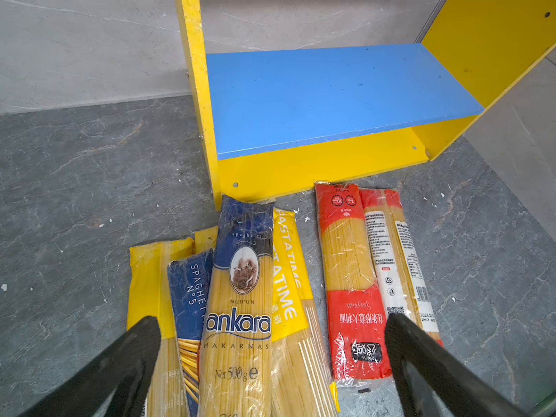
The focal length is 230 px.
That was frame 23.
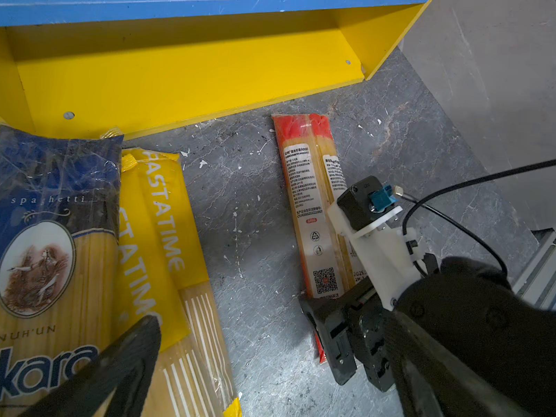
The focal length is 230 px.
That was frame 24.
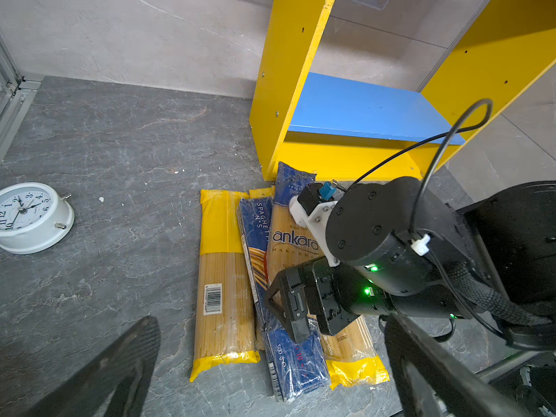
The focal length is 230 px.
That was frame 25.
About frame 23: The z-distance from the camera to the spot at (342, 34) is 57.8cm.
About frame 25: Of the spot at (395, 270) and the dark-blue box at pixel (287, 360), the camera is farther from the dark-blue box at pixel (287, 360).
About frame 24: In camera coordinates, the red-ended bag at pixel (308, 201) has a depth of 28.5cm.
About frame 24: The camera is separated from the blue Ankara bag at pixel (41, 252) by 15.1cm.
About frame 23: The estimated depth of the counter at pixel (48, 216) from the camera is 36.5cm.
